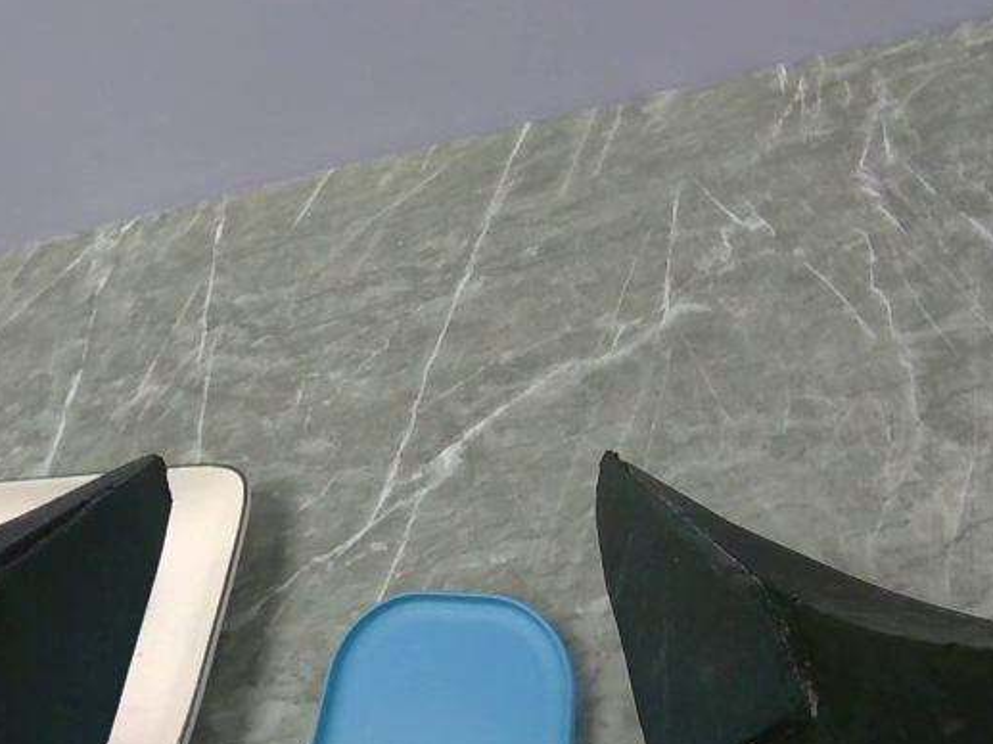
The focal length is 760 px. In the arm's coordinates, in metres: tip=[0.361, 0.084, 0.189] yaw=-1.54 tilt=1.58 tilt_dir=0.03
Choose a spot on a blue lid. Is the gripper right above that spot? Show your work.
Blue lid: at (441, 737)
Going straight down, the gripper lands at: (556, 725)
Gap right in the picture ≈ -0.045 m
Gap up in the picture ≈ 0.000 m
Picture right, in the arm's axes = (cos(yaw), sin(yaw)) = (cos(-1.54), sin(-1.54)) = (0.031, -1.000)
Picture up, in the arm's axes = (-sin(yaw), cos(yaw)) = (1.000, 0.031)
Move = gap right × picture right + gap up × picture up = -0.045 × (0.031, -1.000) + 0.000 × (1.000, 0.031) = (-0.001, 0.045) m
Goal = tip + move = (0.361, 0.084) + (-0.001, 0.045) = (0.360, 0.129) m
Length of the move = √((-0.001)² + 0.045²) = 0.045 m
Lined up (within 0.02 m)? 0.045 ≥ 0.02, so no
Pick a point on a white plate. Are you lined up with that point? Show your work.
White plate: at (165, 683)
Going straight down, the gripper lands at: (556, 725)
Gap right in the picture ≈ -0.167 m
Gap up in the picture ≈ 0.028 m
Picture right, in the arm's axes = (cos(yaw), sin(yaw)) = (cos(-1.54), sin(-1.54)) = (0.031, -1.000)
Picture up, in the arm's axes = (-sin(yaw), cos(yaw)) = (1.000, 0.031)
Move = gap right × picture right + gap up × picture up = -0.167 × (0.031, -1.000) + 0.028 × (1.000, 0.031) = (0.023, 0.168) m
Goal = tip + move = (0.361, 0.084) + (0.023, 0.168) = (0.384, 0.252) m
Length of the move = √(0.023² + 0.168²) = 0.170 m
Lined up (within 0.02 m)? 0.170 ≥ 0.02, so no
